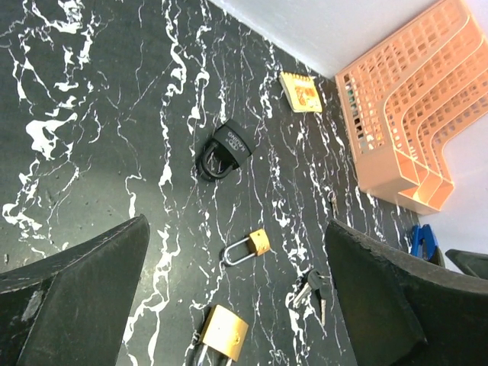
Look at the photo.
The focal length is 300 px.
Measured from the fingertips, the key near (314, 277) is 319 mm away.
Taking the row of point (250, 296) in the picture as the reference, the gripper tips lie above it.
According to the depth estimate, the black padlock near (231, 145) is 393 mm from the camera.
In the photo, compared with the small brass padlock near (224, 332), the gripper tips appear higher.
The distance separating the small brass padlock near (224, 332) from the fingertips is 205 mm.
